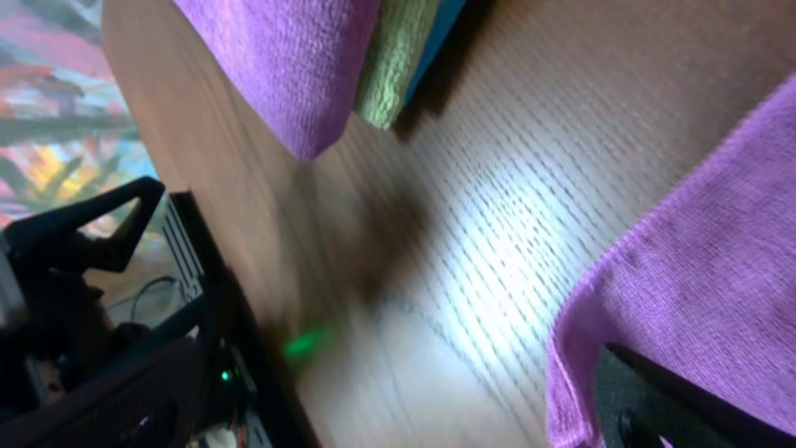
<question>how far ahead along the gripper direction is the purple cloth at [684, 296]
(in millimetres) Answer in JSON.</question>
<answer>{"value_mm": 40}</answer>
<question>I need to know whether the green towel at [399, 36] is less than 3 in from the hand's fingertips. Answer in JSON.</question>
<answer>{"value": false}</answer>
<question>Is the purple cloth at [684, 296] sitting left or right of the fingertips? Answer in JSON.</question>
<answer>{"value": "right"}</answer>
